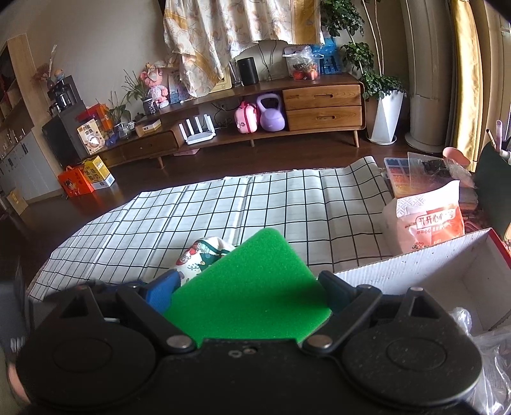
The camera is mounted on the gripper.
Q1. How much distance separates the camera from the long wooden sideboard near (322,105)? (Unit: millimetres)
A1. Approx. 1305 millimetres

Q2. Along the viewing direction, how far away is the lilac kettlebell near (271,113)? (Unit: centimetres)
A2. Approx. 142.8 centimetres

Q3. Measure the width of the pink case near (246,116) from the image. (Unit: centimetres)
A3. Approx. 15.2 centimetres

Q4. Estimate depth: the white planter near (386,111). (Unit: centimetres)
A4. Approx. 122.8 centimetres

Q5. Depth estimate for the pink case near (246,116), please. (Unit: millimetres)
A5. Approx. 1470 millimetres

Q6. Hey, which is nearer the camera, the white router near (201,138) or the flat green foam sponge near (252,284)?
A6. The flat green foam sponge

